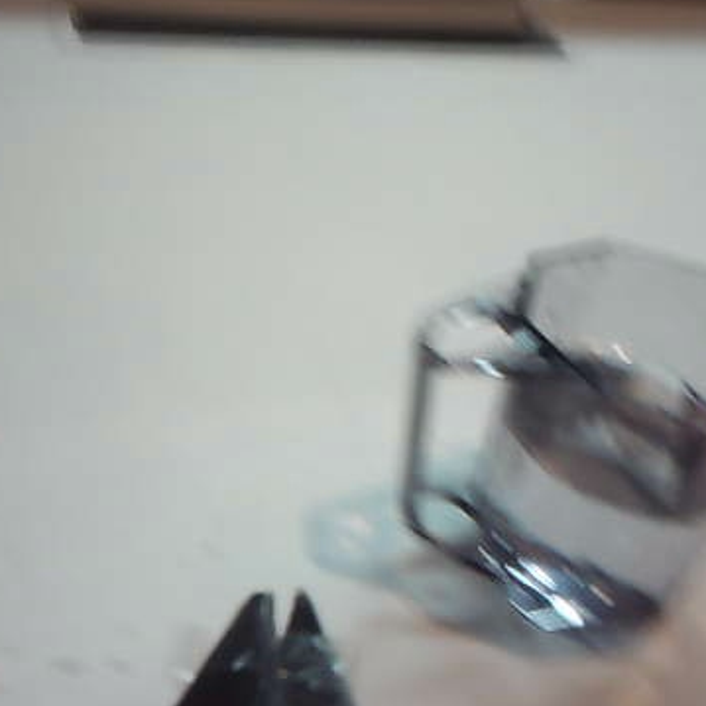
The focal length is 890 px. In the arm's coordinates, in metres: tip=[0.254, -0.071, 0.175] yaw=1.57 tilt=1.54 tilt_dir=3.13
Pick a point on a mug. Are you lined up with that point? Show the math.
Mug: at (585, 437)
Spot straight below the gripper: below the image
Gap right in the image ≈ 0.074 m
Gap up in the image ≈ 0.117 m
Image right, in the arm's axes = (cos(yaw), sin(yaw)) = (cos(1.57), sin(1.57)) = (0.001, 1.000)
Image up, in the arm's axes = (-sin(yaw), cos(yaw)) = (-1.000, 0.001)
Move = gap right × image right + gap up × image up = 0.074 × (0.001, 1.000) + 0.117 × (-1.000, 0.001) = (-0.117, 0.074) m
Target = tip + move = (0.254, -0.071) + (-0.117, 0.074) = (0.137, 0.003) m
Length of the move = √((-0.117)² + 0.074²) = 0.138 m
Lined up (within 0.02 m)? 0.138 ≥ 0.02, so no
